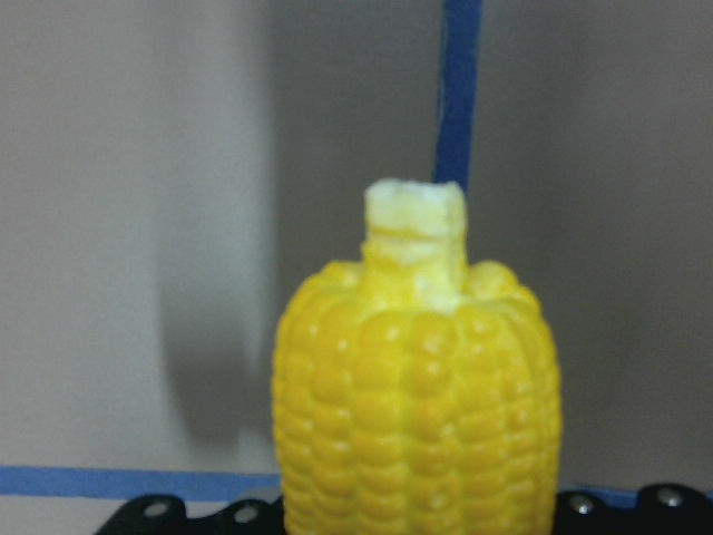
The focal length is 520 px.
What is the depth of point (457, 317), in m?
0.095
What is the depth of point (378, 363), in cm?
9.1
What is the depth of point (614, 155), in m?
0.143
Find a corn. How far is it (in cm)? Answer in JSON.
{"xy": [414, 412], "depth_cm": 9.0}
